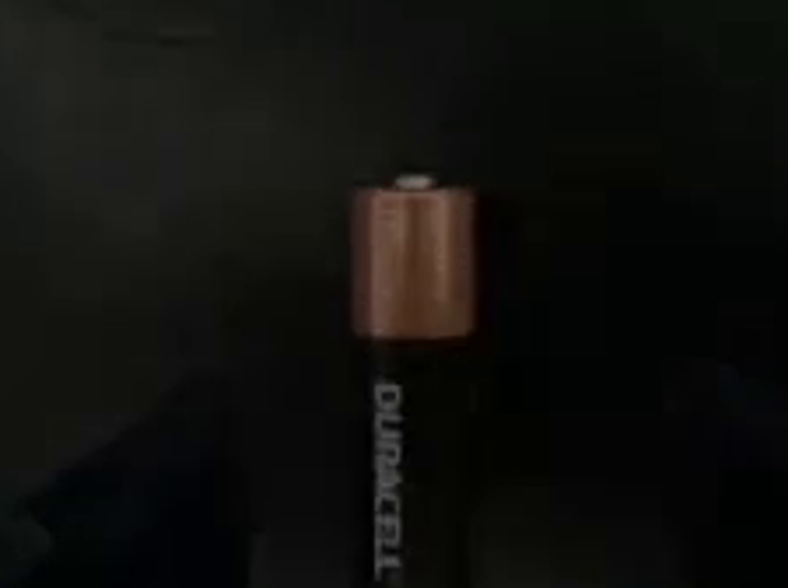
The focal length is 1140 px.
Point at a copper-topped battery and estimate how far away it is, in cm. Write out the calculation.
Pixel: (408, 218)
Endpoints: (413, 176), (413, 337)
Size in pixels = 337 - 176 = 161 px
True size ~ 1.8 cm
Distance from the camera = focal length * true size / size in pixels = 1140 * 1.8 / 161 = 12.7 cm
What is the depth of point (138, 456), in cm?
8.3
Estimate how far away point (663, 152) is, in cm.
13.3
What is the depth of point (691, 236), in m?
0.133
